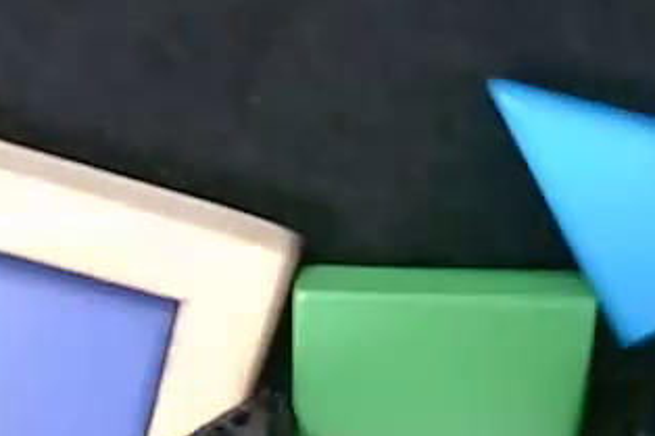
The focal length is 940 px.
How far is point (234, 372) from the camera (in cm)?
11.7
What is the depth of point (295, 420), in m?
0.120
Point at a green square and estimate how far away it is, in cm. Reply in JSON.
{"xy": [437, 384], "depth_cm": 11.5}
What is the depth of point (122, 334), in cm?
11.4
